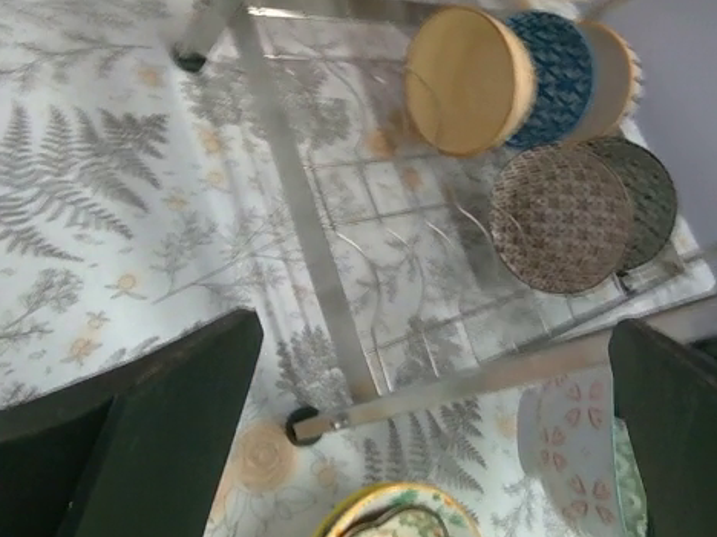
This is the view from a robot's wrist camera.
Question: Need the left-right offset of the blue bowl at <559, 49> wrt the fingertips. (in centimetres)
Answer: 10.8 centimetres to the right

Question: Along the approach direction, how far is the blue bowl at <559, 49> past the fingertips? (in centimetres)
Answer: 32.4 centimetres

